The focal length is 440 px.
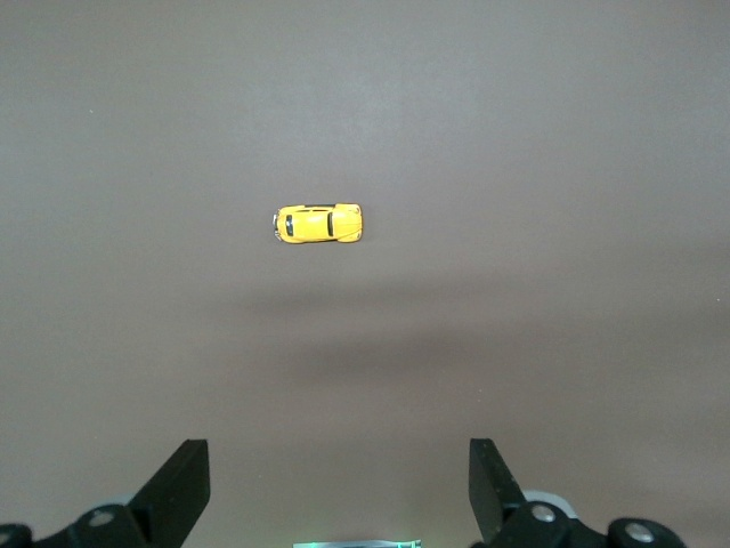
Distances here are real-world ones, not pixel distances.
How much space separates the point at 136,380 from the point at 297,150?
1.280 feet

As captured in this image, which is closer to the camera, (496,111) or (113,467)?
(496,111)

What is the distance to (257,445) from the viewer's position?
63.7 cm

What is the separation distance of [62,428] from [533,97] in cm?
78.2

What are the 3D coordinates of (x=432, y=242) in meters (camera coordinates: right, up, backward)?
(0.083, 0.047, -0.572)

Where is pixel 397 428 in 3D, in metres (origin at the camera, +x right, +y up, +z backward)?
(0.041, -0.213, -0.630)

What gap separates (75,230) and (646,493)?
0.885m

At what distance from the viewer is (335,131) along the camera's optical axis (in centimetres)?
54.2

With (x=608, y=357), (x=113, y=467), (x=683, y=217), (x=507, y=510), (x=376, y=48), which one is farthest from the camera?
(x=113, y=467)

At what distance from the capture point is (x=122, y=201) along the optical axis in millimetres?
561

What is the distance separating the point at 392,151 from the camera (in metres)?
0.547

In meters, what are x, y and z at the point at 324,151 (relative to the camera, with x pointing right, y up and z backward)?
(-0.055, 0.158, -0.547)

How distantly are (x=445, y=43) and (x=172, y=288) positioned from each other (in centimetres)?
46.0

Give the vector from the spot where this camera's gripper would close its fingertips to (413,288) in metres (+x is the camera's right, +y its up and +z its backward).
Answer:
(0.070, 0.050, -0.421)

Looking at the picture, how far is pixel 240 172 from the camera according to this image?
55.3 cm

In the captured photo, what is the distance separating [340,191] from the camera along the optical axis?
0.558 metres

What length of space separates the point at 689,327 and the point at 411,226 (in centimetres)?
40.5

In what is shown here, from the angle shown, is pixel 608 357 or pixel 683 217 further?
pixel 608 357

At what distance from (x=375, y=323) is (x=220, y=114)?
0.328 m

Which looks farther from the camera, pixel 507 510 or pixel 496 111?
pixel 496 111

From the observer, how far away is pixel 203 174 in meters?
0.554

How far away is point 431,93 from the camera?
53.1 centimetres

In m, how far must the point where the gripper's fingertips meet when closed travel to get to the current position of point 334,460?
0.520

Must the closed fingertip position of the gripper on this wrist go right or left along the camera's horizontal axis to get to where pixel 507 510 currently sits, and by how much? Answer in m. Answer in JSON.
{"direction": "right", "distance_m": 0.046}

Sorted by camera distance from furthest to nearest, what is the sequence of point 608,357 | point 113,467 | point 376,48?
point 113,467
point 608,357
point 376,48

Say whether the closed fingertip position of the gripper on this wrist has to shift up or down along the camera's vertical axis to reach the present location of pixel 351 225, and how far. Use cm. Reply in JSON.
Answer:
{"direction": "up", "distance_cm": 12.8}

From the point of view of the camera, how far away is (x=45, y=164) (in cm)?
55.1
